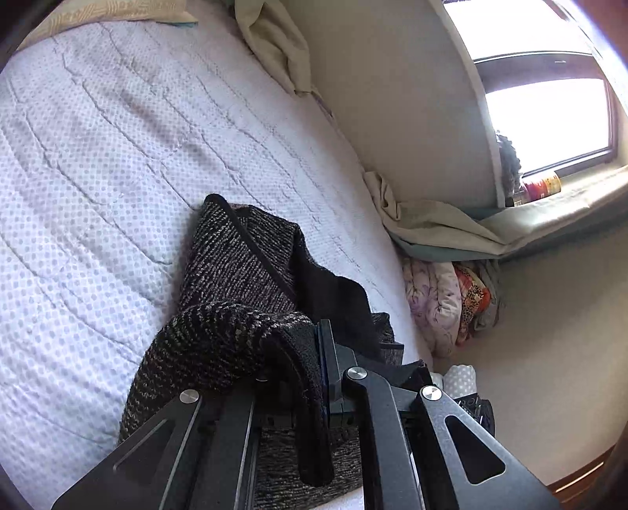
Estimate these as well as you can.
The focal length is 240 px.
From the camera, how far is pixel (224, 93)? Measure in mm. Depth: 261mm.
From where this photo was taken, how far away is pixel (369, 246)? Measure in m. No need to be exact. Estimated at 0.58m.
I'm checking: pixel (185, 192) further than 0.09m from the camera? yes
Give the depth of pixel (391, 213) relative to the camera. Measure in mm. I'd say 801mm.
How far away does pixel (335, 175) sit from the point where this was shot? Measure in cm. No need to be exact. Maybe 52cm.
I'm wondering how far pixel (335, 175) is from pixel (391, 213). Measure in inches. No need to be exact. About 14in.
